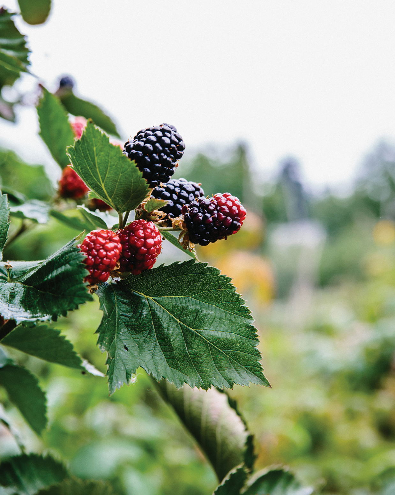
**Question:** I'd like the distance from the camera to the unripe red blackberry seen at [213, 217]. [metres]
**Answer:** Somewhere near 0.203 metres.

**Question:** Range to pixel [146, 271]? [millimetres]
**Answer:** Roughly 202 millimetres from the viewpoint.

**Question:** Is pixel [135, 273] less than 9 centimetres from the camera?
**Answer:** nope

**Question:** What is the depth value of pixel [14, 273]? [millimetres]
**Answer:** 194 millimetres from the camera.

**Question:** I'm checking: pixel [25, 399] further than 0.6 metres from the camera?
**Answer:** nope

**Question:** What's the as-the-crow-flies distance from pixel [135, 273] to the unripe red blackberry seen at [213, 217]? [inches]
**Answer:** It's about 1.5 inches.

